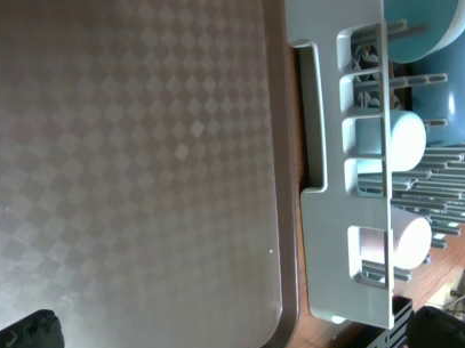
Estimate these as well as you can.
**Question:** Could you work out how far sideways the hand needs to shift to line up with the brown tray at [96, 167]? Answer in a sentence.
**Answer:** The lateral offset of the brown tray at [96, 167] from the gripper fingertips is 3.7 inches to the left.

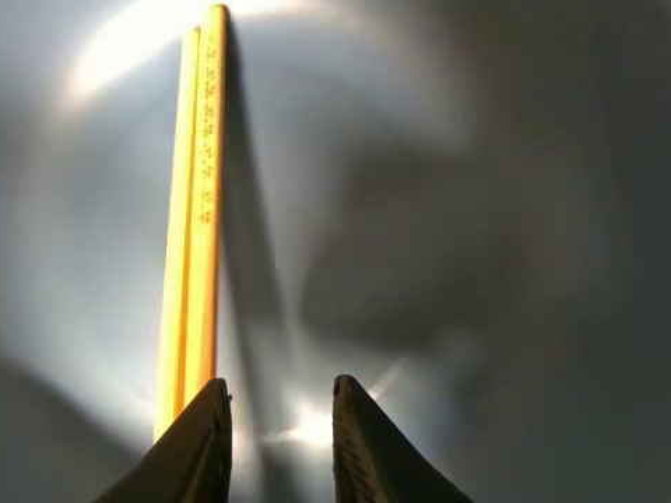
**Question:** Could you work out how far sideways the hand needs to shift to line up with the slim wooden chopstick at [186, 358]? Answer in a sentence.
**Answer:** The lateral offset of the slim wooden chopstick at [186, 358] from the gripper fingertips is 0.8 inches to the left.

